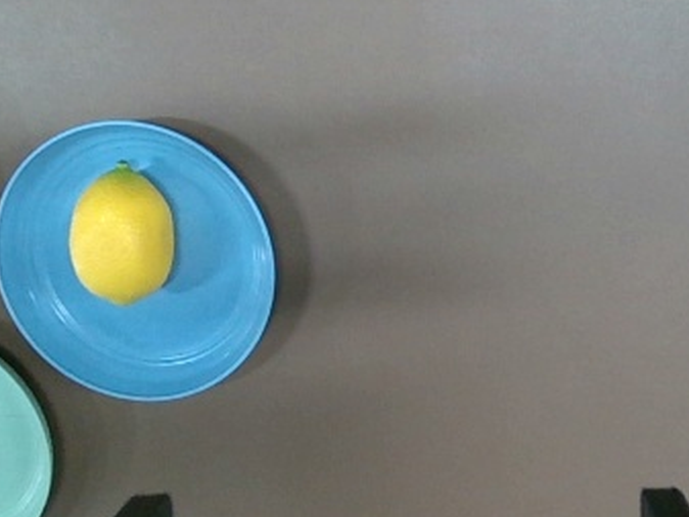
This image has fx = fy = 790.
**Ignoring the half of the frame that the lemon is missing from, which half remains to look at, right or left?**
left

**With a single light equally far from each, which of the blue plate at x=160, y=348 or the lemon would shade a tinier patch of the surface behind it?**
the lemon

